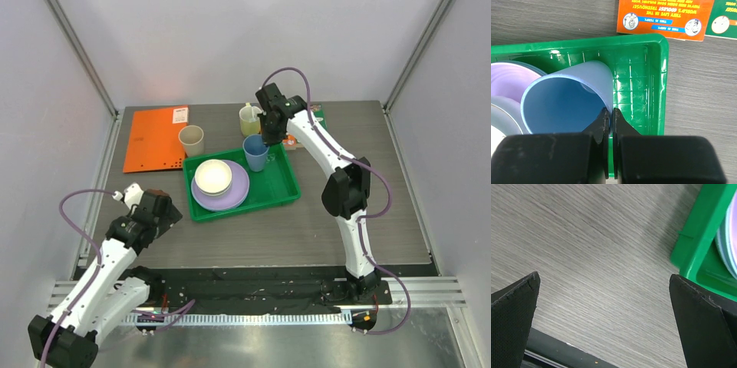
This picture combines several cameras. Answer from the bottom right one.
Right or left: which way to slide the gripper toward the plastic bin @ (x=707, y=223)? right
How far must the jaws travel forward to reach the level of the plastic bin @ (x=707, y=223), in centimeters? 6.3
